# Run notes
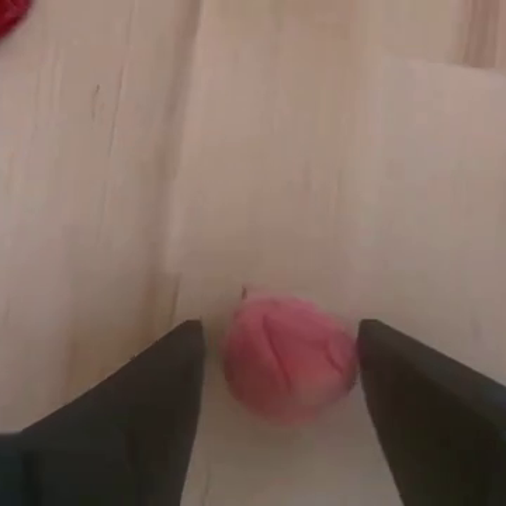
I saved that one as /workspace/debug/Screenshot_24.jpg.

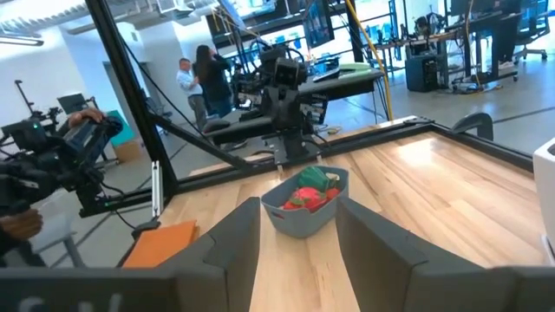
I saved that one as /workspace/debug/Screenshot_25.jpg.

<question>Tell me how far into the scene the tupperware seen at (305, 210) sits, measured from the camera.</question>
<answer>16.9 inches</answer>
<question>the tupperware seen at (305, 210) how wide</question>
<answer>6.4 inches</answer>
